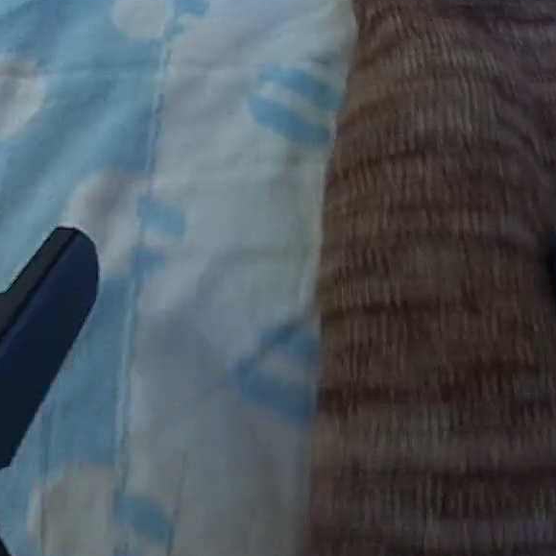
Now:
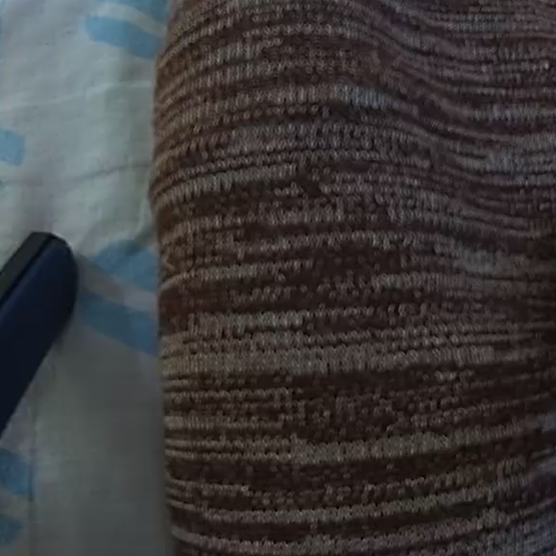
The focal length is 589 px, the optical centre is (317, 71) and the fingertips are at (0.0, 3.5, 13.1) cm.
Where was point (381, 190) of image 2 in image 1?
[532, 311]
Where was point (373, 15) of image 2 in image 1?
[534, 148]
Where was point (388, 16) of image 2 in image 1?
[547, 141]
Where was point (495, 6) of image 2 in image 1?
out of view
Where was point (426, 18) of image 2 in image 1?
out of view
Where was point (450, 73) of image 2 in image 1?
out of view
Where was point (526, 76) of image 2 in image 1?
out of view
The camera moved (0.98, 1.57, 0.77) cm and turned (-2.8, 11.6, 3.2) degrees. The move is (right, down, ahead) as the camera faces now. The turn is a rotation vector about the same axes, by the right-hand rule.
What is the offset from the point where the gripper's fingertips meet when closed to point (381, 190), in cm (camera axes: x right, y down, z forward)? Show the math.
Match in image 1: (532, 311)
Lens distortion: too large to triangulate
Depth by eye ≈ 9.2 cm
Right of the camera = (x - centre x) · depth / focal length = (381 - 317) · 9.2 / 589 = 1.0 cm
Down from the camera = (y - centre y) · depth / focal length = (190 - 71) · 9.2 / 589 = 1.9 cm
From the fingertips = (right, down, depth) - fingertips = (1.0, 1.9, 9.2) - (0.0, 3.5, 13.1) = (1.0, -1.6, -3.9) cm
Between the fingers? no
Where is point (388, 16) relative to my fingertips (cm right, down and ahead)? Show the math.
Match in image 1: (547, 141)
Lens distortion: large, but it has little effect on this depth
Corrected for the turn = (547, 141) rotated by (2.8, -11.6, -3.2) degrees = (420, 100)
Disparity in y = 100 - 16 = 84 px
Pixels from centre = 100 - 71 = 29 px
Depth = (focal length · move down - pixels from centre · move ahead) / disparity = (589 · 1.57 - 29 · 0.77) / 84 = (924.73 - 22.33) / 84 = 902.4 / 84 = 10.7 cm
Right of the camera = (x - centre x) · depth / focal length = (388 - 317) · 10.7 / 589 = 1.3 cm
Down from the camera = (y - centre y) · depth / focal length = (16 - 71) · 10.7 / 589 = -1.0 cm
From the fingertips = (right, down, depth) - fingertips = (1.3, -1.0, 10.7) - (0.0, 3.5, 13.1) = (1.3, -4.5, -2.4) cm
Between the fingers? no
